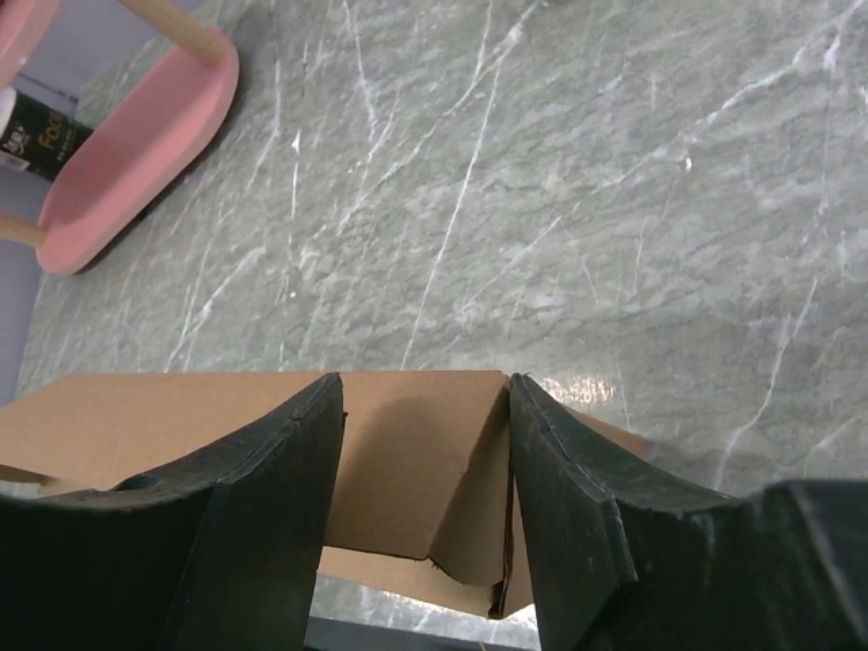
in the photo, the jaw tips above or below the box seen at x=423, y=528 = above
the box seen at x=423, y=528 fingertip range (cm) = 4
